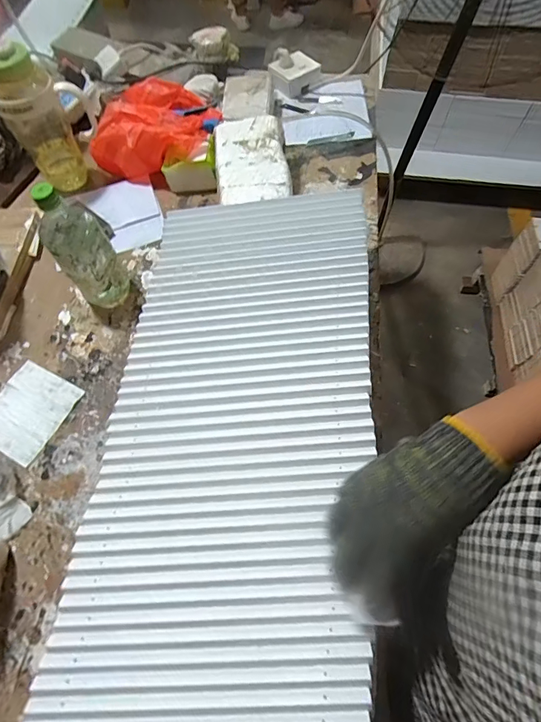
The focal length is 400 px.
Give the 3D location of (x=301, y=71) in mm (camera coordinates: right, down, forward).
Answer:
(71, -660, 919)

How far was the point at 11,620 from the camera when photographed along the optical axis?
47.8 cm

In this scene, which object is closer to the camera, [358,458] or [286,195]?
[358,458]

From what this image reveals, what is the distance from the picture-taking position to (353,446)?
42.5 centimetres

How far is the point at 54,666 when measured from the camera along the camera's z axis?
0.364 meters

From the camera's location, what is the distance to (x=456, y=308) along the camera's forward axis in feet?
4.998

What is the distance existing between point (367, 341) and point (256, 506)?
226mm

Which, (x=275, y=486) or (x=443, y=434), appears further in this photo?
(x=275, y=486)

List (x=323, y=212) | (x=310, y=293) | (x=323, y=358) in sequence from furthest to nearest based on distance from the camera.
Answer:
(x=323, y=212) > (x=310, y=293) > (x=323, y=358)

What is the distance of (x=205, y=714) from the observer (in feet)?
1.114

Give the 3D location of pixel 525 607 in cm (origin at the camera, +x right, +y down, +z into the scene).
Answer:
(13.8, 13.3, 21.8)

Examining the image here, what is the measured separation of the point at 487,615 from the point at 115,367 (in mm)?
553

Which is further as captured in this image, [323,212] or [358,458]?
[323,212]

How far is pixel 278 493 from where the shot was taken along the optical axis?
0.413 meters

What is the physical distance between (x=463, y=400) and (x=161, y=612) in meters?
1.307

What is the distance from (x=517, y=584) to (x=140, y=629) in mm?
320

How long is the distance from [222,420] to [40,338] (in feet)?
1.315

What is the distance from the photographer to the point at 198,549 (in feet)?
1.305

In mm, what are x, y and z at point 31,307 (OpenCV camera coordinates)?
(-416, -93, 700)

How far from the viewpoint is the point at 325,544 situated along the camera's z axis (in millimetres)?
381

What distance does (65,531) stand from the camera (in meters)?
0.519

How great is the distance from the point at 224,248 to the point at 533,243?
1.112 m

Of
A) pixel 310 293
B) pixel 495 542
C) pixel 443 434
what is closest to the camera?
pixel 495 542
